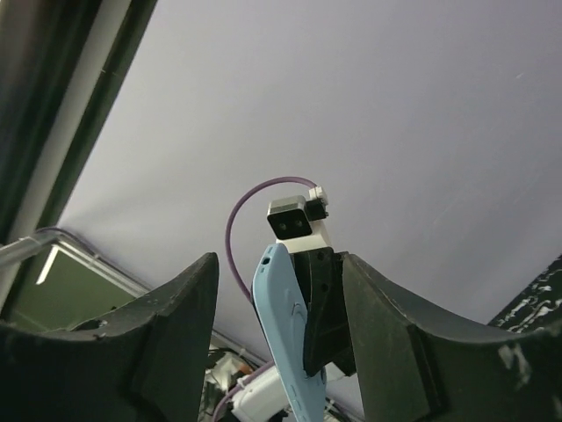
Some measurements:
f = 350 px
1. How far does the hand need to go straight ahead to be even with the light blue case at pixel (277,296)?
3.2 centimetres
